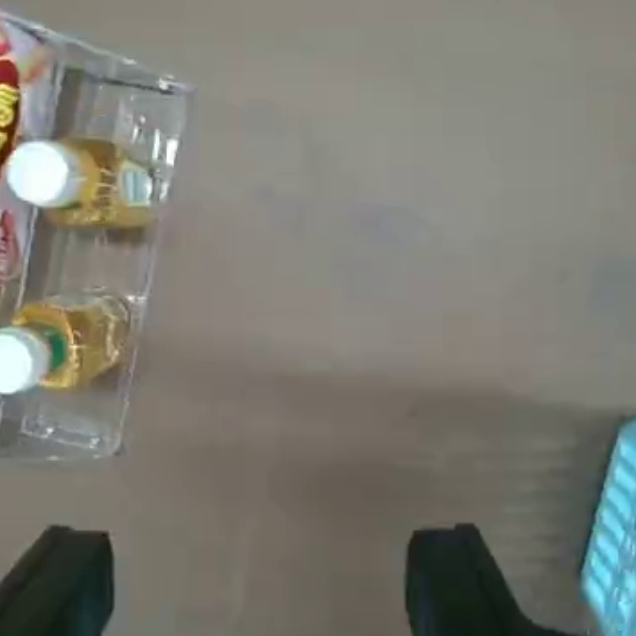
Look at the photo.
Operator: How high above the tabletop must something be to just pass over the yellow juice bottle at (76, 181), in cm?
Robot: 16.2 cm
